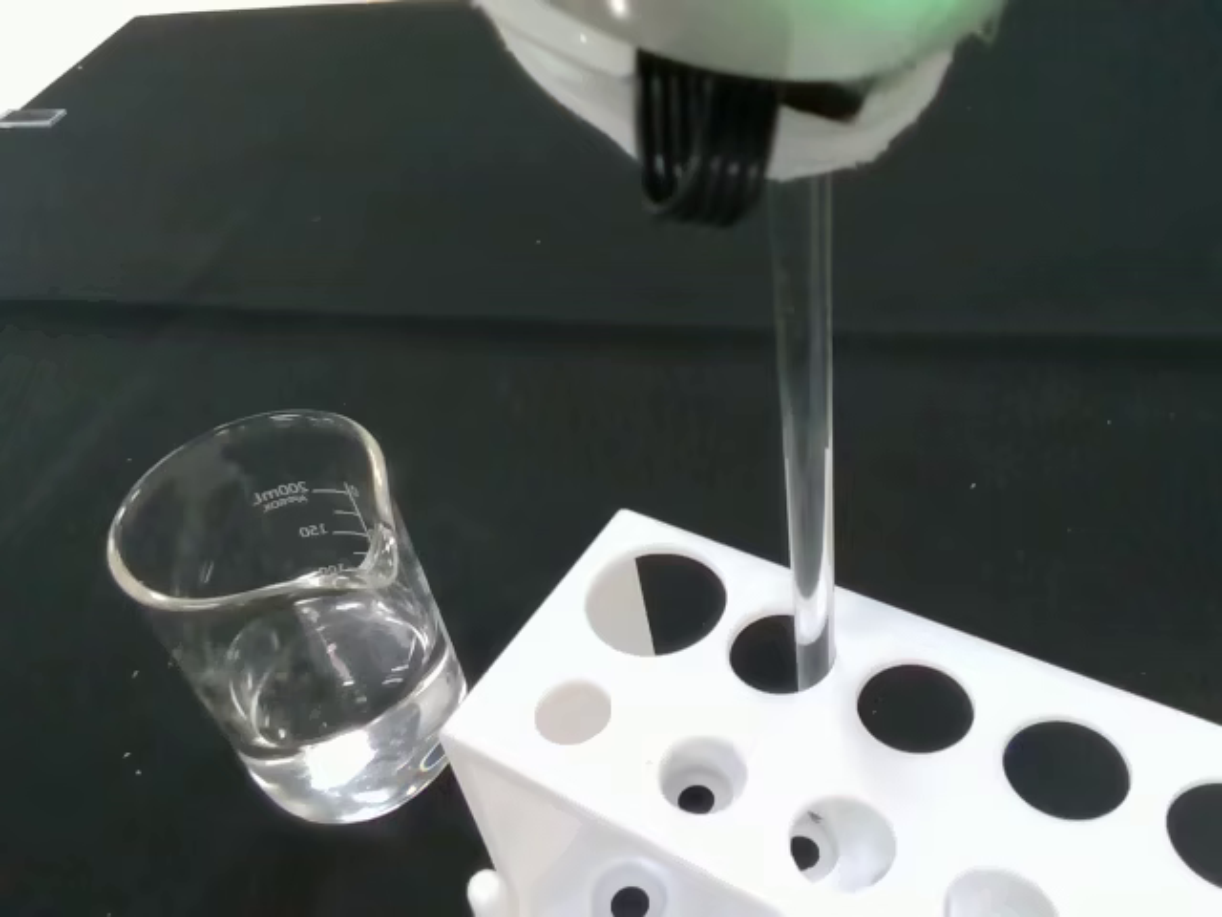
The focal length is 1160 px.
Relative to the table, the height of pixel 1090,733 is 8.3 cm.
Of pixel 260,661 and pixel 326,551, pixel 326,551 is lower.
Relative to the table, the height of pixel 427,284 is 0.0 cm.
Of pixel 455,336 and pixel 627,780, pixel 455,336 is lower.
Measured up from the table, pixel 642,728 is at 8.8 cm.
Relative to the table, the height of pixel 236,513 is 7.2 cm.
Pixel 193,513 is 8.1 cm above the table.
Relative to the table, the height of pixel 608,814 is 8.8 cm.
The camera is 28.3 cm above the table.
